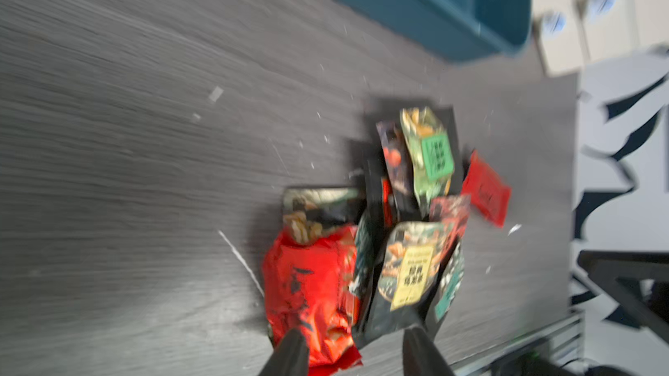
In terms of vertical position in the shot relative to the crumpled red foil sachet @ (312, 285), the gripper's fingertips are further down.
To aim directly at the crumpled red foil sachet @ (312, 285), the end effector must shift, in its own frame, down.
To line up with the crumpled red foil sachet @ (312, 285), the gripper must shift left.
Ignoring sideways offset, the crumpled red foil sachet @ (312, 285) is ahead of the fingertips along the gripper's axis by 0.051 m.
